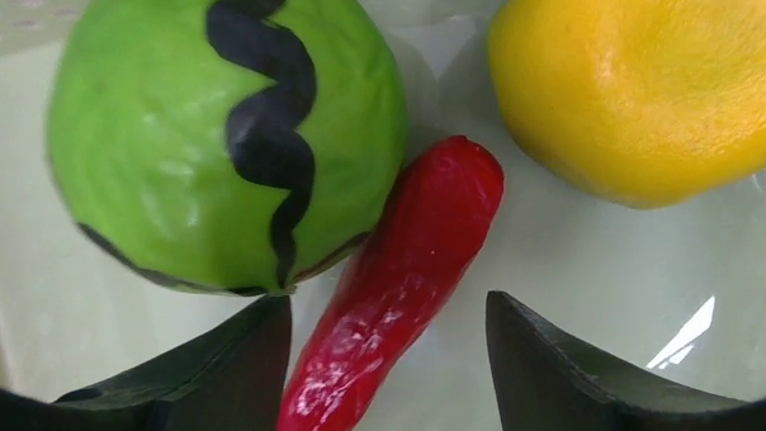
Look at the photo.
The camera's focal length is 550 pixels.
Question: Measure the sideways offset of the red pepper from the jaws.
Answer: right: 0.4 centimetres

